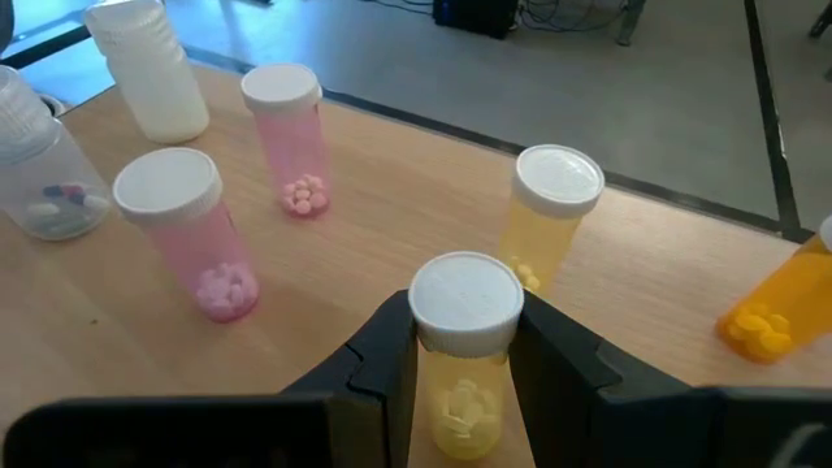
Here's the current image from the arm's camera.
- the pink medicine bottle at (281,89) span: 6.4 cm.
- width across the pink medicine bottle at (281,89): 2.3 cm.
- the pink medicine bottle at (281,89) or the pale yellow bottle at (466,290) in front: The pale yellow bottle.
